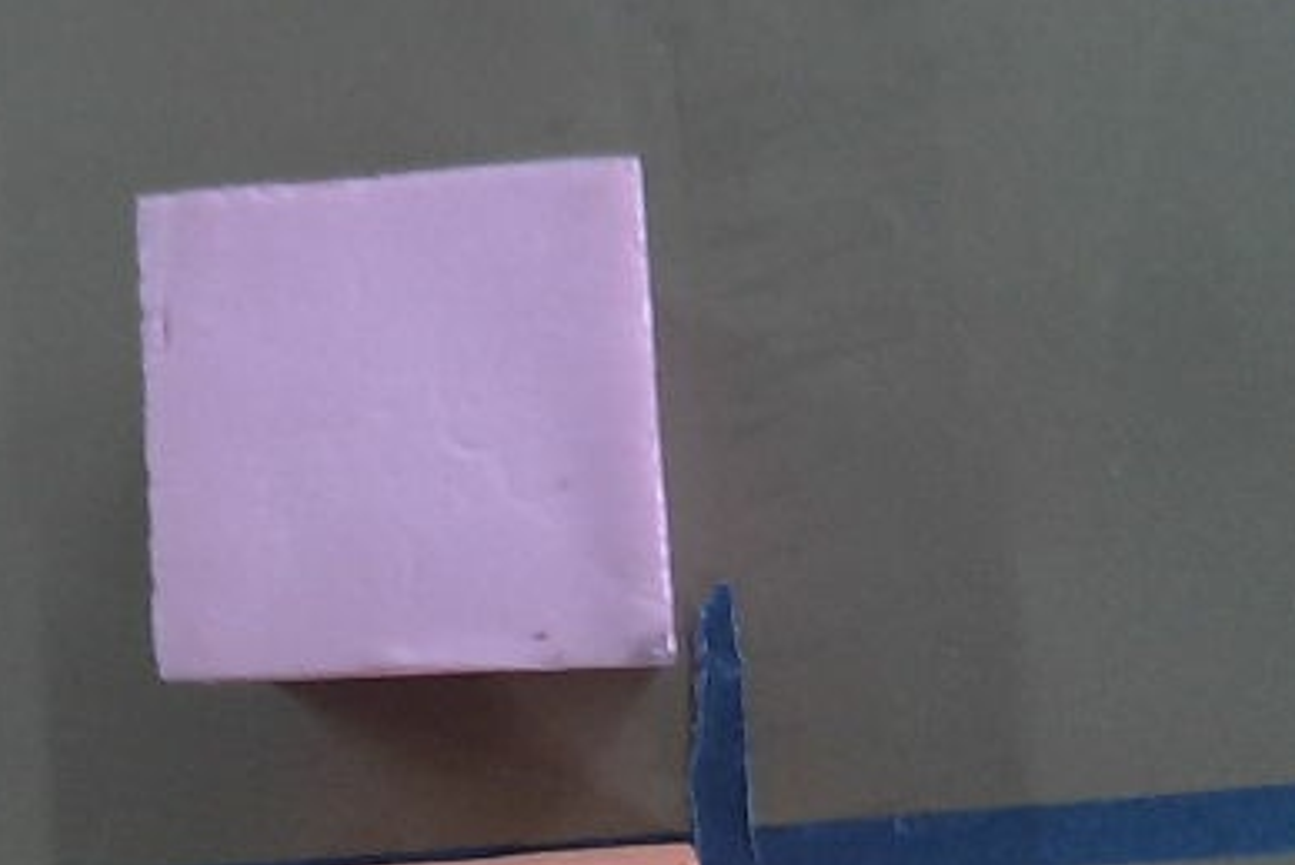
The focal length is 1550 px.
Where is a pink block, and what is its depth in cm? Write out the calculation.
Position in the image: (402, 365)
Edges: (147, 438), (656, 410)
Apparent size = √((656 − 147)² + (438 − 410)²) = 510 px
True size ≈ 6.0 cm
Distance = focal length × true size / apparent size = 1550 × 6.0 / 510 = 18.2 cm
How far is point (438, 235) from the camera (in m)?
0.183
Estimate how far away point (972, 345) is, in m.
0.234
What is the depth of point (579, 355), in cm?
18.0
